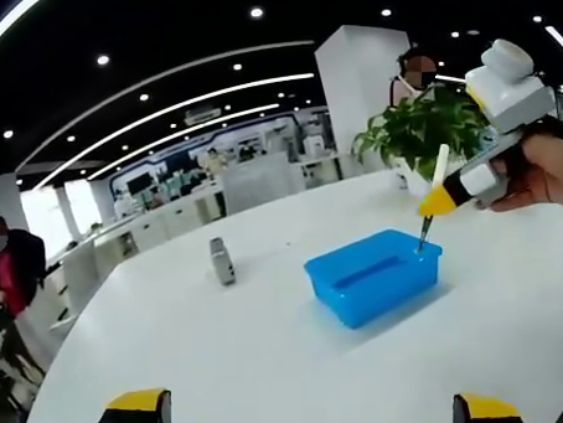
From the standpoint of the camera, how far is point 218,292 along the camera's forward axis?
482mm

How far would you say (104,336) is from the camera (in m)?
0.43

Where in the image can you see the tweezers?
(423,235)

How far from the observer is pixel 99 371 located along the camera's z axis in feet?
1.05

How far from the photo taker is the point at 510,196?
18.5 cm

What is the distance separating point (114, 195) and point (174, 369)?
20.294 ft

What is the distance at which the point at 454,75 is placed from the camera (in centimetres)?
396.1

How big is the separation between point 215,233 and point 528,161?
892 millimetres

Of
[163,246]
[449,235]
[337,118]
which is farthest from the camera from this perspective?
[337,118]

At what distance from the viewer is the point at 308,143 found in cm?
363.7

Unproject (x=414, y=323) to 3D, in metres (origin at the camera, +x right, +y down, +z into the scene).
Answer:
(0.158, 0.128, 0.261)

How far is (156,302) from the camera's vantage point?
1.701ft

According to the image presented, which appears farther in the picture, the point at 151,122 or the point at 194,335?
the point at 151,122

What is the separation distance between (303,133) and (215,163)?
1.82 metres

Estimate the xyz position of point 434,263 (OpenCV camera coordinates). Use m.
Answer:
(0.208, 0.064, 0.309)

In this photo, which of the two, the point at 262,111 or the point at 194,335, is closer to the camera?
the point at 194,335

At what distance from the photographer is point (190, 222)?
260.4cm

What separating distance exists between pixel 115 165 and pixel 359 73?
5.20 metres
